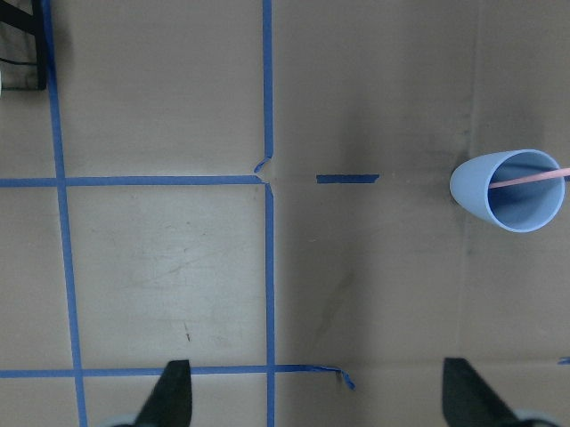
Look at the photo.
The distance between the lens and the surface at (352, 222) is 49 cm.
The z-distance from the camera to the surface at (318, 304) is 51 cm.
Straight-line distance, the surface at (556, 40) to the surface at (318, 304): 41 cm.
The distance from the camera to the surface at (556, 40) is 47 cm.
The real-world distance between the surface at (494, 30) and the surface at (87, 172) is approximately 49 cm.
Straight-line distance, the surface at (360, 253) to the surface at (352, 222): 4 cm.
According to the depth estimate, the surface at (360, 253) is 50 cm from the camera.
